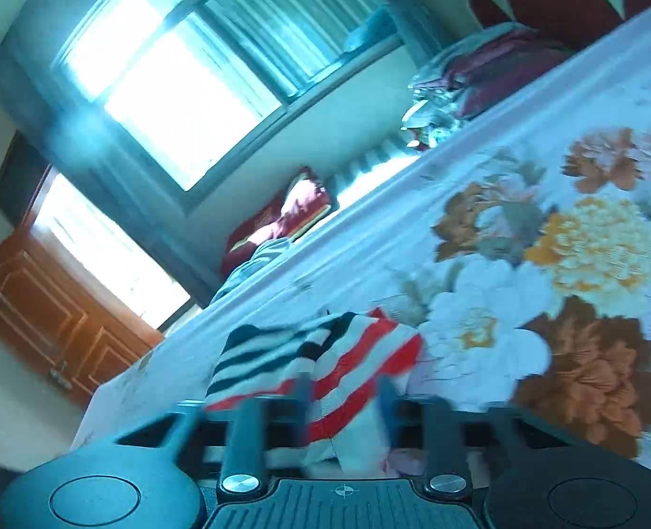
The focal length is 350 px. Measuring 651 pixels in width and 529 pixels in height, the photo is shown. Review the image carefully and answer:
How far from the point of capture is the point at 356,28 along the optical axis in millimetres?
1661

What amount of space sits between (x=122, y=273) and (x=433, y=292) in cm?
425.7

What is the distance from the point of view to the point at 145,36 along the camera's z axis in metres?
1.586

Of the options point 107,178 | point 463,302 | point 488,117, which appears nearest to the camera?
point 463,302

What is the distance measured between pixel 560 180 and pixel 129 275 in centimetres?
436.0

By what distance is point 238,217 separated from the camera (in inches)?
80.99

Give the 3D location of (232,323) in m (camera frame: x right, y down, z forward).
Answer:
(-0.156, 0.097, 0.573)

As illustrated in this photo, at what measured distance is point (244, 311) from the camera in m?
0.574

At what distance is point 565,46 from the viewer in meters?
0.735

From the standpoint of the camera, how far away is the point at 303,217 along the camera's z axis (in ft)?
4.945

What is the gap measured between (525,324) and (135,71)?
2320mm

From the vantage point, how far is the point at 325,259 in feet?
1.654

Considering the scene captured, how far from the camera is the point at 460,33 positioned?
58.46 inches

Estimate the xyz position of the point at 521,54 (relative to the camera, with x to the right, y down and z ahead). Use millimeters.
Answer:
(534, -612, 755)

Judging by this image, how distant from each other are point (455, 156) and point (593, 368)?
368 mm

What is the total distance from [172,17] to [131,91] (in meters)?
0.529

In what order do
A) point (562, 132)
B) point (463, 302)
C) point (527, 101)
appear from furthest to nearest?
point (527, 101) → point (562, 132) → point (463, 302)

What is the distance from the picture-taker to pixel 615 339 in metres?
0.160

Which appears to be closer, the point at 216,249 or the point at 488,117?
the point at 488,117

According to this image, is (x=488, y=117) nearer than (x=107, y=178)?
Yes

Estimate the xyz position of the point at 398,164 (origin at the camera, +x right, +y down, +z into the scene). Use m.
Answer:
(0.296, -0.414, 1.395)

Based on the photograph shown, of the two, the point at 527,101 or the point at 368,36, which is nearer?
the point at 527,101

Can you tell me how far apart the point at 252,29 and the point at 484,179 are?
1860mm
